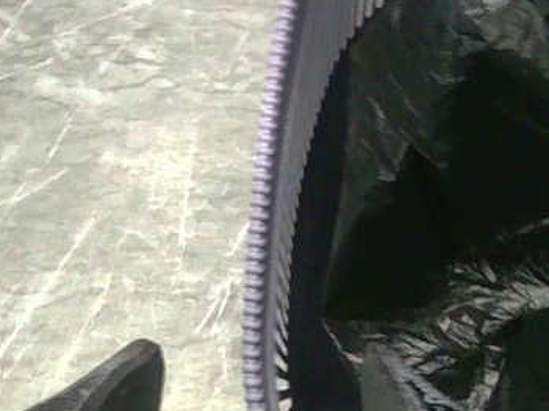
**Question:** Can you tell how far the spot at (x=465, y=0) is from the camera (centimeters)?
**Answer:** 19 cm

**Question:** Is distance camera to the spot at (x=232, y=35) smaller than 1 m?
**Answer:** yes

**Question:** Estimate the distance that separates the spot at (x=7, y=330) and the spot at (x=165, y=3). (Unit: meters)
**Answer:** 0.25 m

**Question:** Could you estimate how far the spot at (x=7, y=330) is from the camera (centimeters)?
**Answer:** 43 cm

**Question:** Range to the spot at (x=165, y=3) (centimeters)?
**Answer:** 49 cm

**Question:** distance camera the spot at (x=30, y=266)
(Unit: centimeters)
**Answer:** 45 cm

